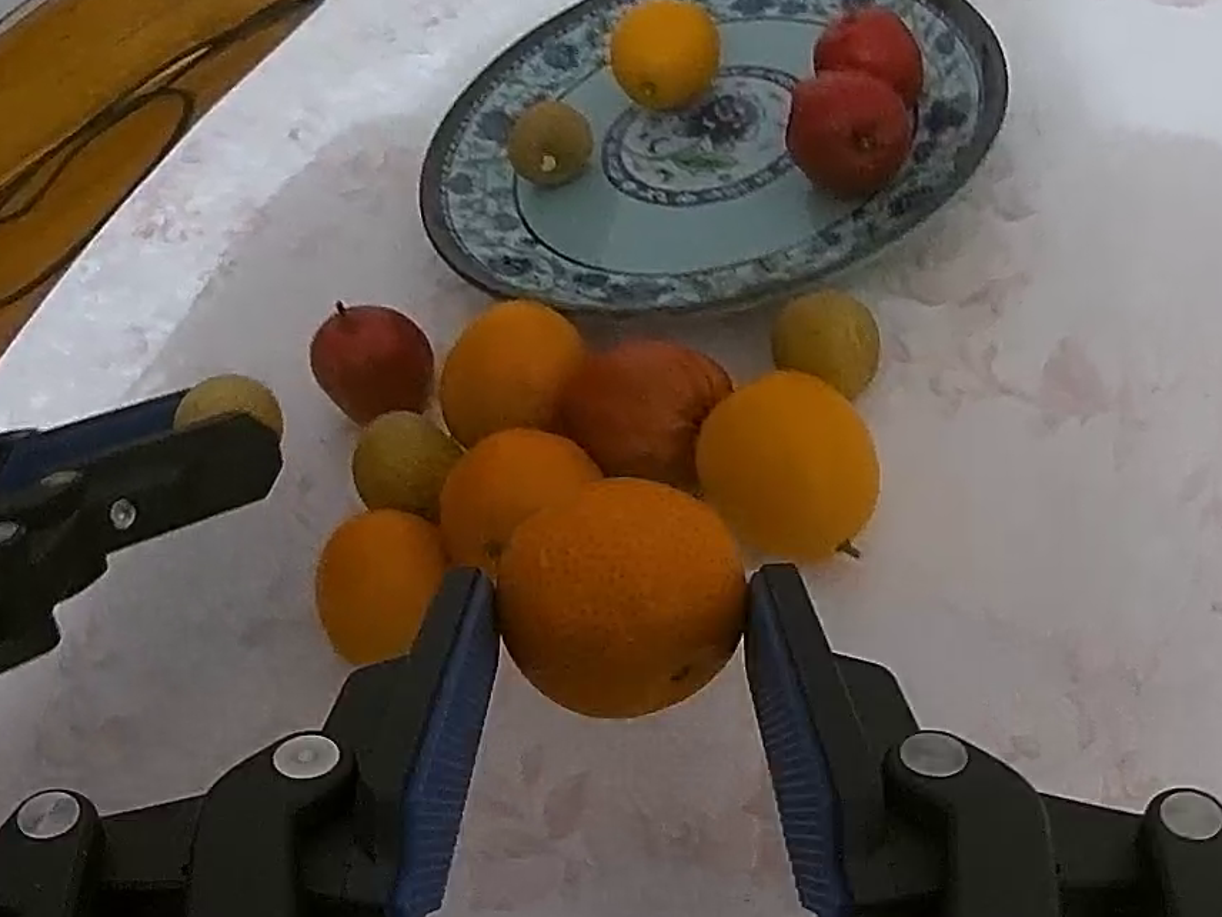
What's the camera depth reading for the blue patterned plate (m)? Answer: 0.24 m
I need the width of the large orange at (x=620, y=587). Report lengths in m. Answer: 0.03 m
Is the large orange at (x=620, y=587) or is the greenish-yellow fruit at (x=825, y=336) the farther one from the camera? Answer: the greenish-yellow fruit
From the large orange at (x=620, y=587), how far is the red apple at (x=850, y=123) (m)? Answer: 0.14 m
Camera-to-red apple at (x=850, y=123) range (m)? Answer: 0.20 m
